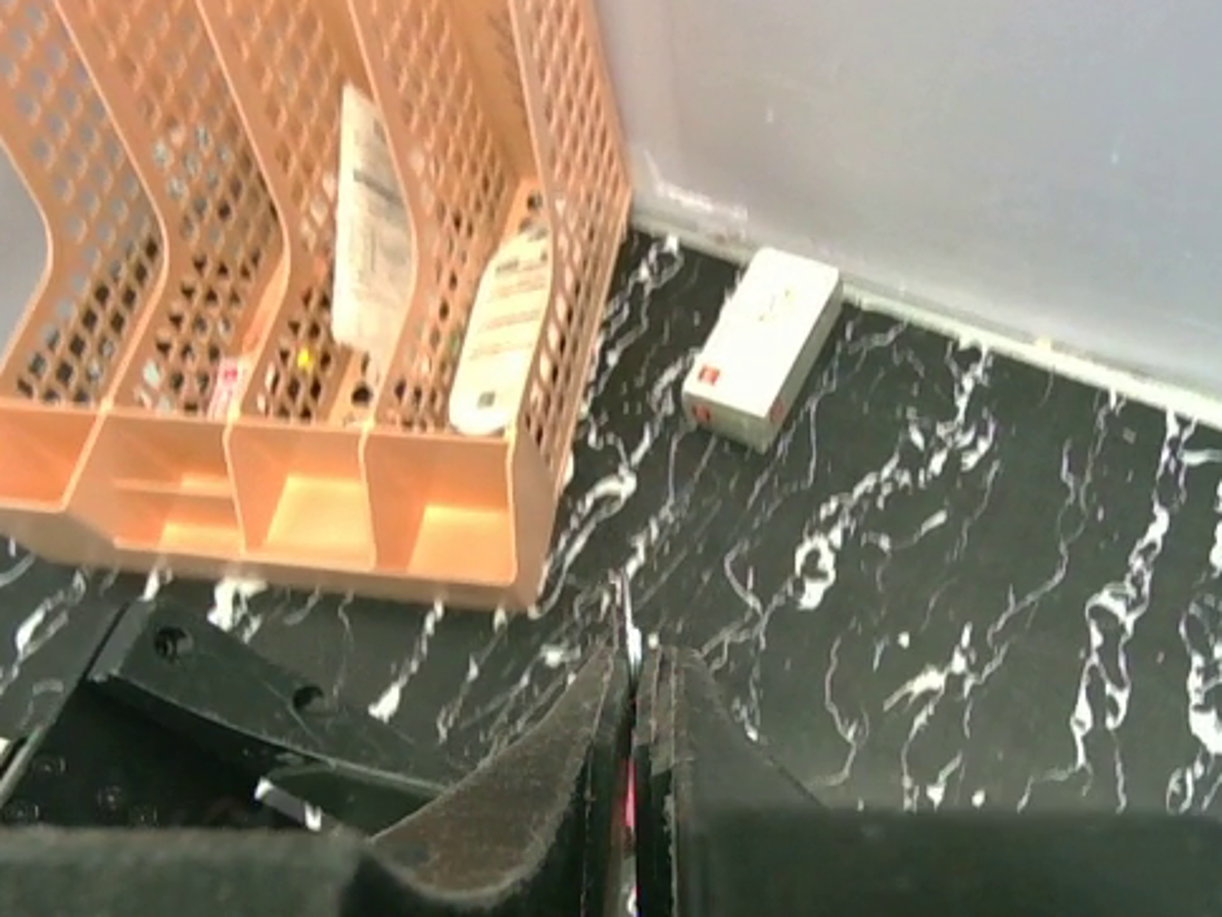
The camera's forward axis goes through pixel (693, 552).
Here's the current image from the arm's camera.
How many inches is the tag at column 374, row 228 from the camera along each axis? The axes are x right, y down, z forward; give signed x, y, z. (-7.7, -7.8, 23.9)
